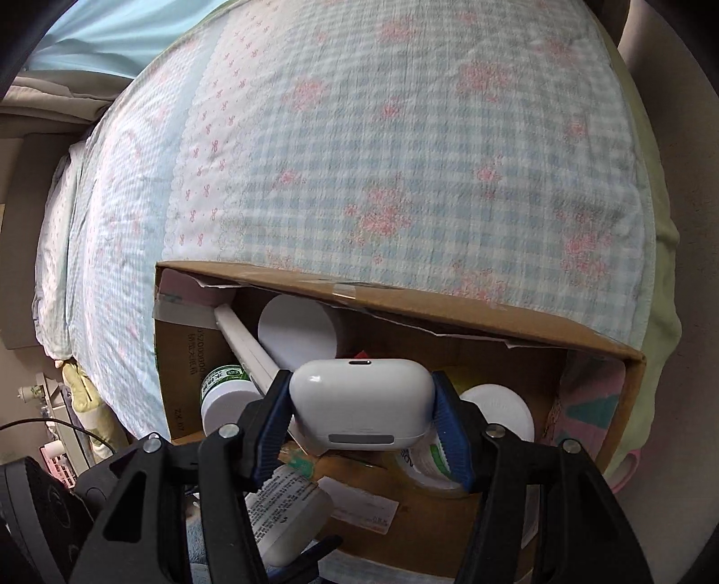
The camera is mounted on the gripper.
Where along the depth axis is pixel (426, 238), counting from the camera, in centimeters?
19.4
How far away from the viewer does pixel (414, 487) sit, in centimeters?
17.6
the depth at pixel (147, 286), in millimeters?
348
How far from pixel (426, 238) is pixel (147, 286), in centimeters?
42.2
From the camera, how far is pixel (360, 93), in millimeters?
196
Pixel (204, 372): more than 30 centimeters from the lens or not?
No
